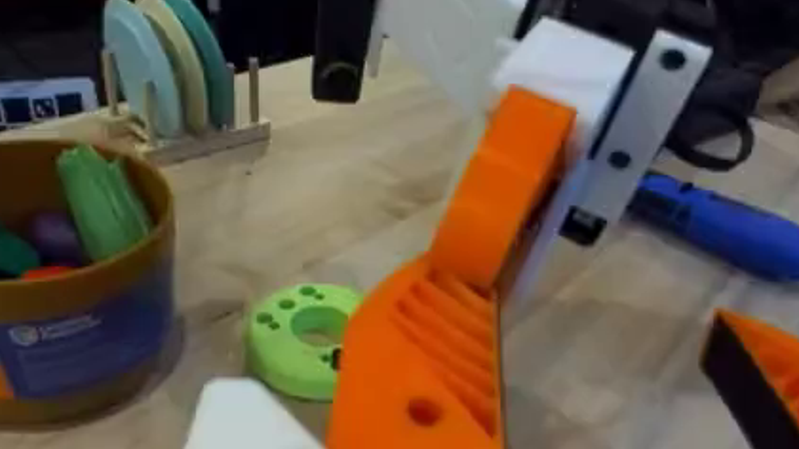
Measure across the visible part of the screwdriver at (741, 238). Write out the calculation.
True span ≈ 4.5 cm
Edge pixels: (732, 263), (754, 208)
Apparent span = √((754 - 732)² + (263 - 208)²) = 59 px
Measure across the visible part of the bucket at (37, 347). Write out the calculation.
True span ≈ 15.5 cm
Edge pixels: (14, 141), (14, 425)
Apparent span = 425 - 141 = 284 px
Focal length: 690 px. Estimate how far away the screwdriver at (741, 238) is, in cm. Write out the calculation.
Depth = focal length · true span / apparent span = 690 · 4.5 / 59 = 52.6 cm
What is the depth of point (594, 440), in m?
0.391
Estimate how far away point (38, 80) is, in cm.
145.2
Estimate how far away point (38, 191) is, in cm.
39.5
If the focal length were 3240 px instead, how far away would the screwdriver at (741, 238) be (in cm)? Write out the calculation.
Depth = focal length · true span / apparent span = 3240 · 4.5 / 59 = 247.1 cm
